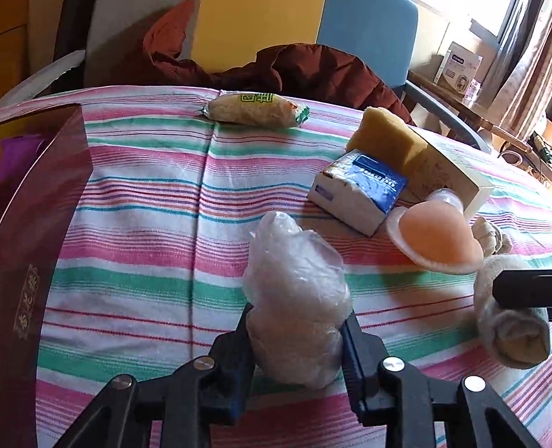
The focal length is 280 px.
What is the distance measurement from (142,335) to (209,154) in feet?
0.503

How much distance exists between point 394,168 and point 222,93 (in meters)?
0.246

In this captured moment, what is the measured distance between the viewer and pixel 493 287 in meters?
0.106

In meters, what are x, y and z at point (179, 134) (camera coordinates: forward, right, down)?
(0.230, -0.087, -0.080)

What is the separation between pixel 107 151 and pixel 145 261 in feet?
0.408

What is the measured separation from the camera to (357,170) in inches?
7.35

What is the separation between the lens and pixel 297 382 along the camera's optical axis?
0.088 metres

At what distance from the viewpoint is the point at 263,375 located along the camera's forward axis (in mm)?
104

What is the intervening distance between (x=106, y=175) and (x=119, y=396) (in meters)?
0.166

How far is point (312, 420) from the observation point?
9.1 cm

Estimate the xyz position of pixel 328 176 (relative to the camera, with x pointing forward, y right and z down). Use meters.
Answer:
(0.173, 0.033, -0.030)

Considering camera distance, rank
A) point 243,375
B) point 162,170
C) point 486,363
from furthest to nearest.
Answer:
point 162,170
point 486,363
point 243,375

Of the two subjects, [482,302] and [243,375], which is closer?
[243,375]

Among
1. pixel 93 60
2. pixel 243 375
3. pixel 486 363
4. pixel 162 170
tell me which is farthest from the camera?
pixel 93 60

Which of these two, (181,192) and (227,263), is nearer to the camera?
(227,263)

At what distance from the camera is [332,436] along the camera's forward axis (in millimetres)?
86

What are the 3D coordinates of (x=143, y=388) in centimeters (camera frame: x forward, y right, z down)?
(6.5, -4.0, 4.7)

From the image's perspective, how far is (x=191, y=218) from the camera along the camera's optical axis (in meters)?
0.162

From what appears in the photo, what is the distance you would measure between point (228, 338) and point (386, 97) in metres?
0.578

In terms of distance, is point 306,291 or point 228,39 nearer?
point 306,291

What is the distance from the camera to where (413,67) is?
1.076m

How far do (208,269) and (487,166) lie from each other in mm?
519

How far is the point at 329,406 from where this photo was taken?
0.096 m
